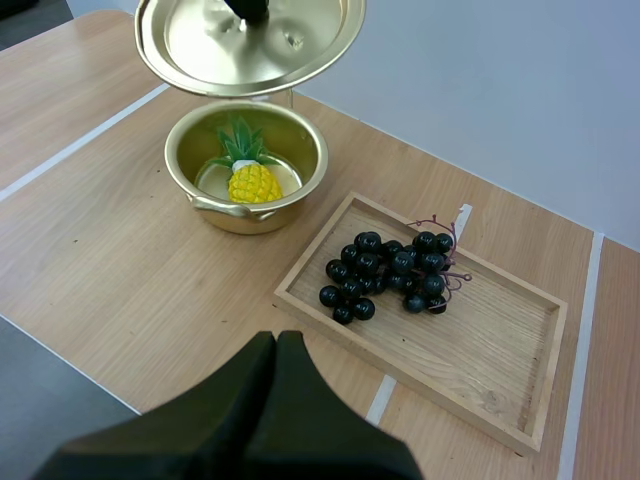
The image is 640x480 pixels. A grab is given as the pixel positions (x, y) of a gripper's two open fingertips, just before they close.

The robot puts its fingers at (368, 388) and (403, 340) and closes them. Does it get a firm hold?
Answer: Yes

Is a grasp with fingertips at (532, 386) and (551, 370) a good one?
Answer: No

